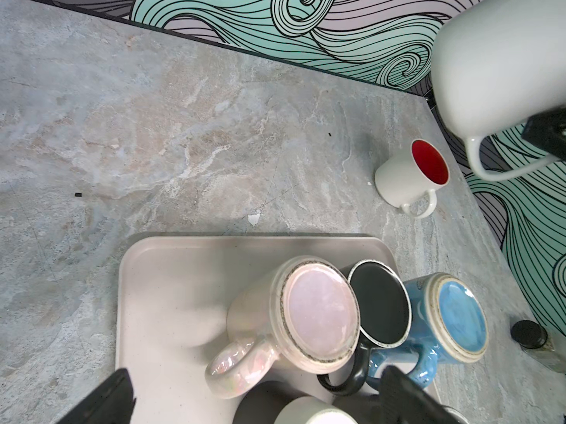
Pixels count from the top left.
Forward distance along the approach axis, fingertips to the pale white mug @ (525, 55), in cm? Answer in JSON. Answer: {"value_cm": 13.0}
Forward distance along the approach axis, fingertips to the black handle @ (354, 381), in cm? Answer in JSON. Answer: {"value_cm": 9.2}
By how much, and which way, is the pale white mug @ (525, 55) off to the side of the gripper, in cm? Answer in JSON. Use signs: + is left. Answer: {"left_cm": -17.0}
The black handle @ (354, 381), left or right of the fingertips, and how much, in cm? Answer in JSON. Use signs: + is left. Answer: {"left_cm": -9.2}
